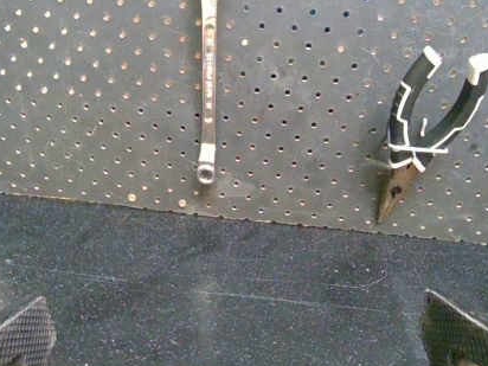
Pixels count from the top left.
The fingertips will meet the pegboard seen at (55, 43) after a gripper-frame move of 17 cm to the left, 3 cm up and 27 cm forward.
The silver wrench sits 28 cm from the gripper's fingertips.
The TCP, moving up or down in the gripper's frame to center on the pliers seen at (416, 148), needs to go 4 cm down.
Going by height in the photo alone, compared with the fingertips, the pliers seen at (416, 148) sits higher.
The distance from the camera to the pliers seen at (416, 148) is 30 cm.
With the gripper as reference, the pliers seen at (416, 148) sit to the right.
